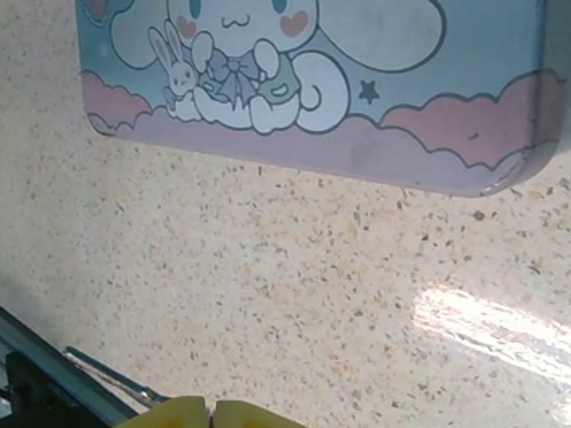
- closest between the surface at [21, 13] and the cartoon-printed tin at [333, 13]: The cartoon-printed tin at [333, 13].
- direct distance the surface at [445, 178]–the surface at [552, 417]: 5 inches.
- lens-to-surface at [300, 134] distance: 7 inches.
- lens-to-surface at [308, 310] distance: 11 inches.
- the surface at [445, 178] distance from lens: 6 inches.
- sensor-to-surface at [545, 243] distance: 8 inches.
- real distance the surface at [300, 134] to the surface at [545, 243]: 4 inches.
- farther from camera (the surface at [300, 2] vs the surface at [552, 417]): The surface at [552, 417].
